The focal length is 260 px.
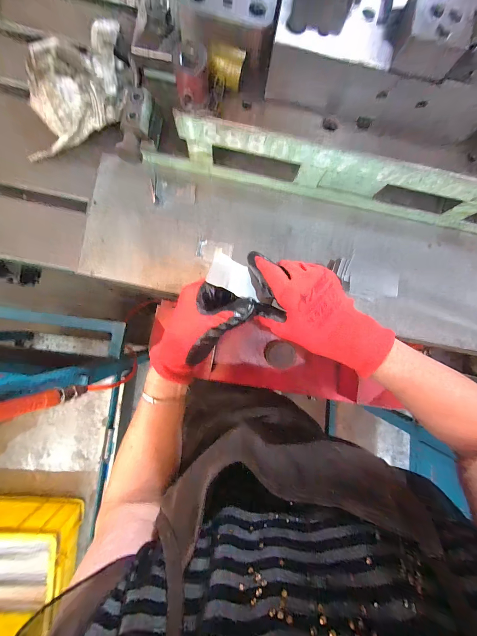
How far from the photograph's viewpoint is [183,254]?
456mm

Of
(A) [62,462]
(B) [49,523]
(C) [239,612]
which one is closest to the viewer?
(C) [239,612]

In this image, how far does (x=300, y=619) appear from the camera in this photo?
13.9 cm

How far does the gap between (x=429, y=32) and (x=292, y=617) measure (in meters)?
0.482

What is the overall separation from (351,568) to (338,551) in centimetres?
1.2

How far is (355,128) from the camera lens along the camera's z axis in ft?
1.154

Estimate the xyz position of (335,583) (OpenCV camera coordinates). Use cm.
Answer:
(5.8, 16.0, 15.5)

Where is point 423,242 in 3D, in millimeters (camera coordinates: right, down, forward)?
(357, -146, 496)

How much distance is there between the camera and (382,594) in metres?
0.147

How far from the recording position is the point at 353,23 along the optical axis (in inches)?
11.06

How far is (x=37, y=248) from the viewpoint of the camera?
0.635 metres

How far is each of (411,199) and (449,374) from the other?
0.336 m

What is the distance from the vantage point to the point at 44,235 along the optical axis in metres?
0.640

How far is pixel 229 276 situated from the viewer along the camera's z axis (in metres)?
0.294

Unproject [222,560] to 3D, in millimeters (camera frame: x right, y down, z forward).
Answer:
(-11, 164, 173)

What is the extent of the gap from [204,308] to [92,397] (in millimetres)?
546

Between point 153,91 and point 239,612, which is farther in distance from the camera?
point 153,91

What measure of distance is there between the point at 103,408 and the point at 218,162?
63.2cm

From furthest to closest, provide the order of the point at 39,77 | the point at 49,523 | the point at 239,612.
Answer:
1. the point at 49,523
2. the point at 39,77
3. the point at 239,612

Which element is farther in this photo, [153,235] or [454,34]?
[153,235]

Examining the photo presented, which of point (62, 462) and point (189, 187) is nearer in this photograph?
point (189, 187)

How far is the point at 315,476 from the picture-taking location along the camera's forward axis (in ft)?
0.743

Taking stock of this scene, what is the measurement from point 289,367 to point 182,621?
446 millimetres
